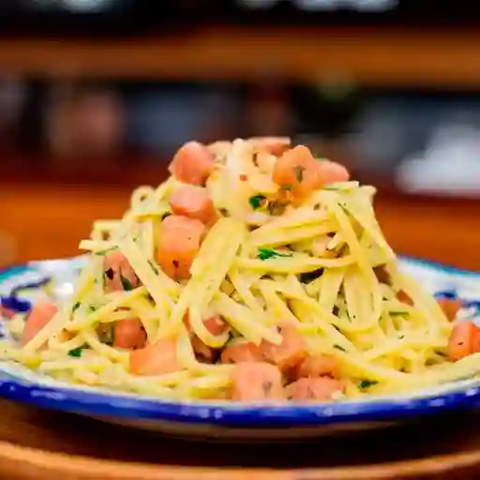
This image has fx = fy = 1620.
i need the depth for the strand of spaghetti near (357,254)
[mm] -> Around 733 mm
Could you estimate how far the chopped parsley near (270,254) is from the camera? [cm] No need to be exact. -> Around 72 cm
